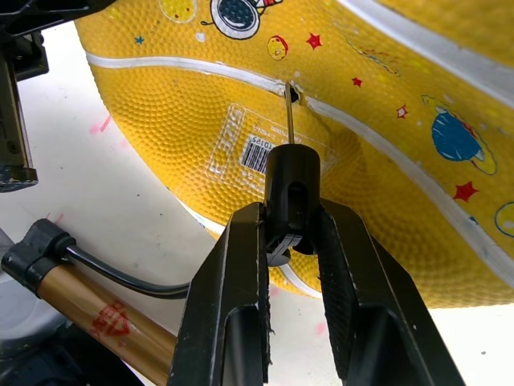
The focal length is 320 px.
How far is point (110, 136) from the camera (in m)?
0.239
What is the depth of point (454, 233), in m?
0.083
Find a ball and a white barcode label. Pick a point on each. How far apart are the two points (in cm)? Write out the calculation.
Ball: at (385, 153), depth: about 9.8 cm
White barcode label: at (259, 153), depth: about 13.2 cm
Gap in the image plane: about 3.9 cm
Depth gap = 13.2 - 9.8 = 3.4 cm
Straight-line distance = sqrt(gap in the image plane^2 + depth gap^2) = sqrt(3.9^2 + 3.4^2) = 5.2 cm
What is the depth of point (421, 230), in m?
0.090
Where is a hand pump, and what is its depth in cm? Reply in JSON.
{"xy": [89, 309], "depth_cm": 23.3}
